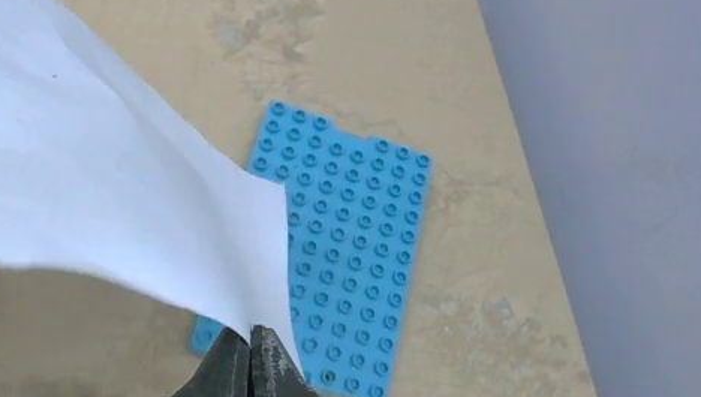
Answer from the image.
Straight-line distance, the spot at pixel <566, 96> to the spot at pixel <587, 42>? (Unit: centimetres)
Answer: 4.2 centimeters
Straight-line distance, the spot at pixel <529, 283> to the spot at pixel <465, 176>? (Unit: centimetres)
Answer: 9.5 centimeters
Straight-line distance, the spot at pixel <691, 264> to the spot at pixel <490, 385>? (Unit: centimetres)
Answer: 14.5 centimeters
closer one? the spot at pixel <465, 176> / the spot at pixel <490, 385>
Answer: The spot at pixel <490, 385>
Check whether the distance from the camera to the spot at pixel <691, 264> exceeds 20 centimeters. Answer yes or no.
Answer: Yes
How far off is the spot at pixel <566, 96> from whoever took this picture? (Unit: centimetres)
Answer: 54.3 centimeters
